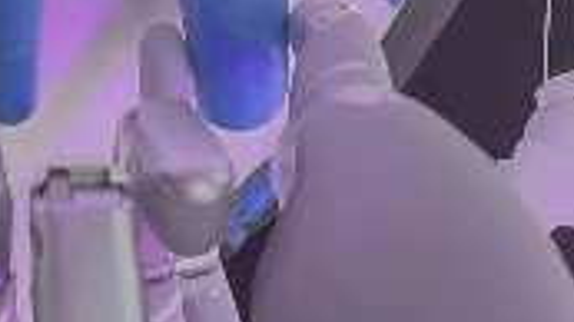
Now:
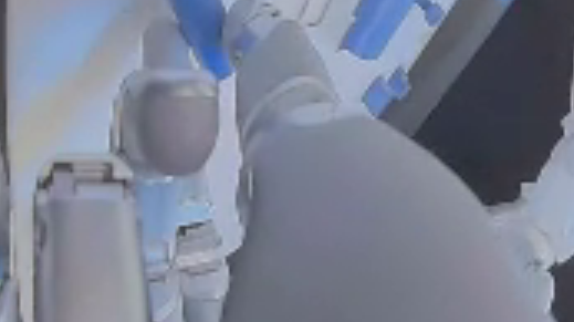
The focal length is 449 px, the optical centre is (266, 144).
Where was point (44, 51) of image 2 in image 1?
out of view
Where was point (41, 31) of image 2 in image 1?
out of view
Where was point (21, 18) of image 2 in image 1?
out of view
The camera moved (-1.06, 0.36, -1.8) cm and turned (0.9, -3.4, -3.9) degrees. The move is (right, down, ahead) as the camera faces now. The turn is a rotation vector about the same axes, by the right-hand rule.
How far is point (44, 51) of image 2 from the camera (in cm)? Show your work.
Match in image 1: out of view, so can't triangulate
Depth by eye ≈ 12.0 cm
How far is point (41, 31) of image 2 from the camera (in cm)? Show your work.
Match in image 1: out of view, so can't triangulate
Depth by eye ≈ 11.4 cm
